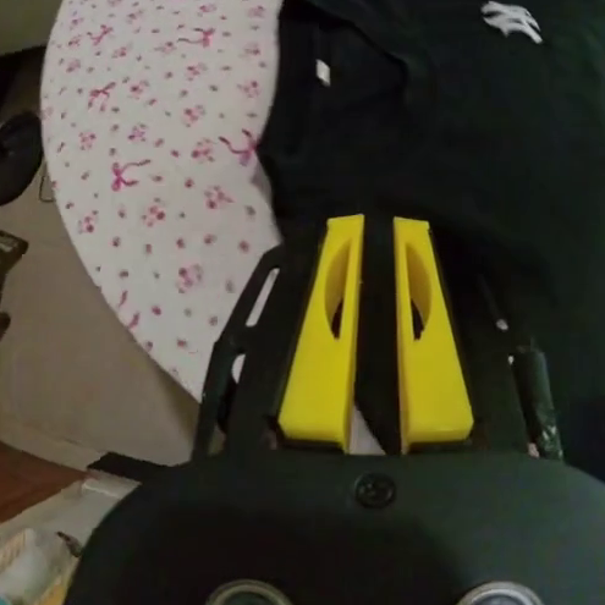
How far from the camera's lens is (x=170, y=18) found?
0.27 m

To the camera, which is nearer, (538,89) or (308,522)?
(308,522)

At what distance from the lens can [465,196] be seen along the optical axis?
0.23 m

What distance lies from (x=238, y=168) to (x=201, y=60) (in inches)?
4.87

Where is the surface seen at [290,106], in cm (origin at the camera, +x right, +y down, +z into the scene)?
(-1.5, -15.2, 24.3)

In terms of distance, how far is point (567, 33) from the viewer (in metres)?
0.24

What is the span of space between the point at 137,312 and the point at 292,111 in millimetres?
192

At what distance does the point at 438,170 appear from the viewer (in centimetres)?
23.7

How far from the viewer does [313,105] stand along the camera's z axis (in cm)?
24.3

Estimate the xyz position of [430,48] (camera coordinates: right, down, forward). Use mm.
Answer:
(113, -237, 246)

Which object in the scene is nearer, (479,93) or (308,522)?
(308,522)

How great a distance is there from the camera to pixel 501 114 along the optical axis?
238mm

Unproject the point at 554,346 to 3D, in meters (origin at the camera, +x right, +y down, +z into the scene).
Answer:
(0.193, 0.045, 0.224)

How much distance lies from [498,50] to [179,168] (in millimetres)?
331

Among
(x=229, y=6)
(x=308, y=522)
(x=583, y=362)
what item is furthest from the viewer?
(x=229, y=6)

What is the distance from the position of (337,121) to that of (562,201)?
207 mm

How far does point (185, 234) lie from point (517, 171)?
10.73 inches

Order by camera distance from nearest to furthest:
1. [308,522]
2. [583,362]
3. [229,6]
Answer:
[308,522] → [583,362] → [229,6]

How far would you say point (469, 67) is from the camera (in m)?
0.24

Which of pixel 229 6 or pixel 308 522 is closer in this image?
pixel 308 522

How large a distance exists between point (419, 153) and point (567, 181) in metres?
0.14

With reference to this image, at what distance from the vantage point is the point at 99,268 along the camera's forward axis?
0.25m

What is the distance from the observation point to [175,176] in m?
0.25
